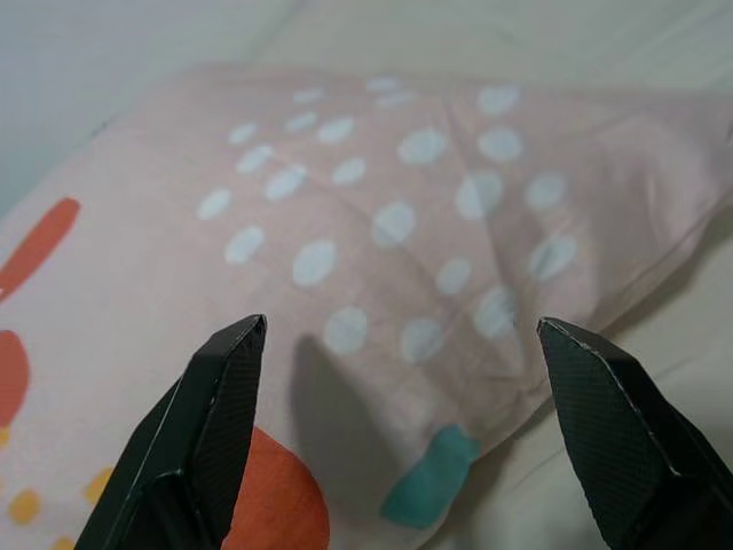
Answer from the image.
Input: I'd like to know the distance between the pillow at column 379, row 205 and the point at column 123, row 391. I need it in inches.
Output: Estimated: 3.8 in.
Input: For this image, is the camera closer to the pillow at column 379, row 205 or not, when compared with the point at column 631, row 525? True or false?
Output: False
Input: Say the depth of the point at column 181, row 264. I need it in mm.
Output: The camera is 155 mm from the point at column 181, row 264.
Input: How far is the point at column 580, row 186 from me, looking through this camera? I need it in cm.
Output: Around 15.2 cm.
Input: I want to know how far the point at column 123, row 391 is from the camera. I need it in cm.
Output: 13.7 cm or so.
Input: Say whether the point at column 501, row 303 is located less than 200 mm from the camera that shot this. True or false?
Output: True
